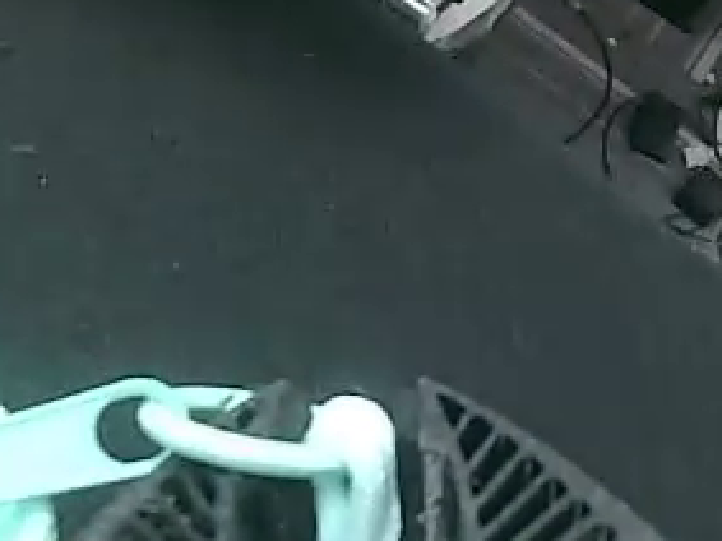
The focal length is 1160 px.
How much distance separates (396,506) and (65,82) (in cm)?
28.0

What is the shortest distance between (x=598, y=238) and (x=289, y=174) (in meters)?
0.113

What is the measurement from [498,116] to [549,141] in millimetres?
21

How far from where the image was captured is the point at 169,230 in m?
0.359

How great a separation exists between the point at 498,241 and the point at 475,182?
0.080 ft

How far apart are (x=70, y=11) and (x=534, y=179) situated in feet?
0.551

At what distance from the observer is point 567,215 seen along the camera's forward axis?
0.411m

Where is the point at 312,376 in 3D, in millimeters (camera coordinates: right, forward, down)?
(-14, 347, 32)

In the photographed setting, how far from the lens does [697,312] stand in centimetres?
40.6

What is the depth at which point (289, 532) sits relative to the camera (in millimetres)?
125

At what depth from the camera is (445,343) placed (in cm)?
36.8

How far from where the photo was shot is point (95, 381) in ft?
1.069

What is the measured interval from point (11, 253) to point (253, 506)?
236mm

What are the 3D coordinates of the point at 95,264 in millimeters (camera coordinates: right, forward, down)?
(-77, 345, -2)

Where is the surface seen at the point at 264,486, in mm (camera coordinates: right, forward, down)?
(-10, 123, 23)

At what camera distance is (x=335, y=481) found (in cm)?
12.3

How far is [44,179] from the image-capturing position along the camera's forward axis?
35.5 centimetres

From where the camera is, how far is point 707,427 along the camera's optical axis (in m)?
0.383
